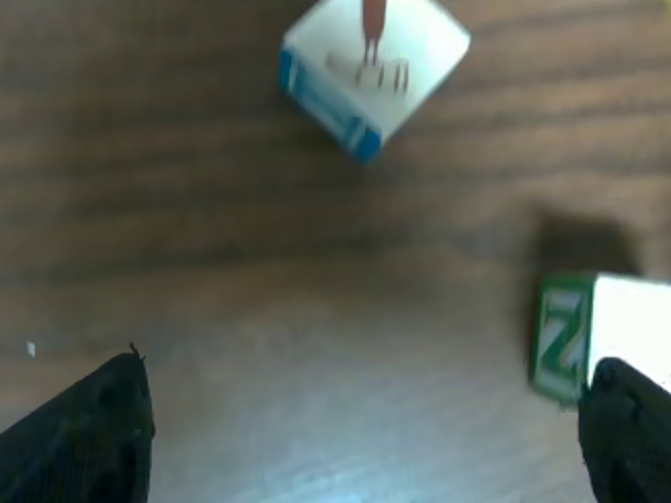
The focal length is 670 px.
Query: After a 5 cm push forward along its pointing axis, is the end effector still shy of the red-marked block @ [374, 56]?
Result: yep
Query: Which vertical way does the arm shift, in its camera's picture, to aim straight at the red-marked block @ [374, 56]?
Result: up
